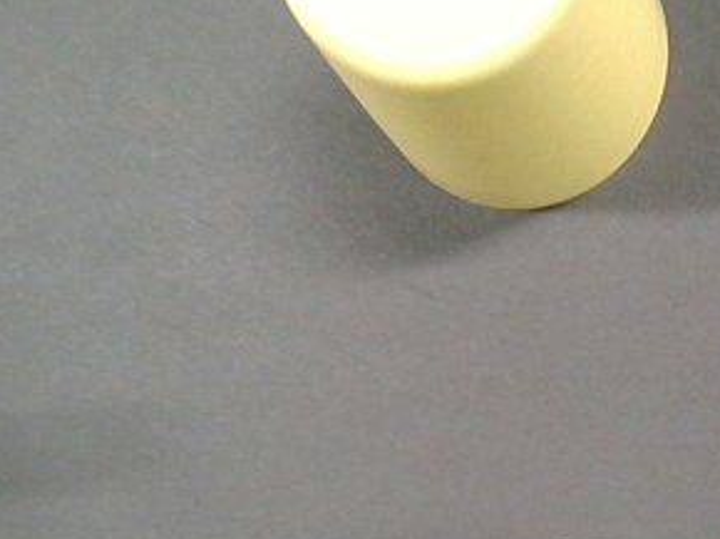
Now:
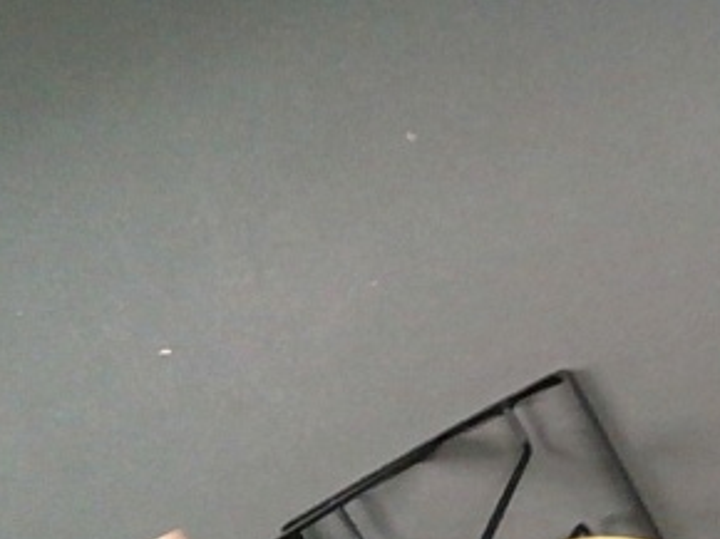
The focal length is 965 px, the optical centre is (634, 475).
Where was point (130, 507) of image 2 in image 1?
out of view
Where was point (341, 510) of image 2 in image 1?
out of view
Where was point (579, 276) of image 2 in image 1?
out of view
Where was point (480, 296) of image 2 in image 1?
out of view
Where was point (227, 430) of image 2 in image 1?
out of view
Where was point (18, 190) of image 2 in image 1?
out of view
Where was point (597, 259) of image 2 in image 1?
out of view
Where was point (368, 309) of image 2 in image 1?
out of view
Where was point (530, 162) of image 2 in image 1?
out of view
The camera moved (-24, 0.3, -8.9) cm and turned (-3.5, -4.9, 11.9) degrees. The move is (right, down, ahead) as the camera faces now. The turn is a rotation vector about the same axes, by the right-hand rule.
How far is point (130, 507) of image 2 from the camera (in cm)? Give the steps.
Same point in image 1: out of view, so can't triangulate
Estimated depth ≈ 39.0 cm
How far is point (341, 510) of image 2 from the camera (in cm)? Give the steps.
Same point in image 1: out of view, so can't triangulate
Estimated depth ≈ 38.0 cm
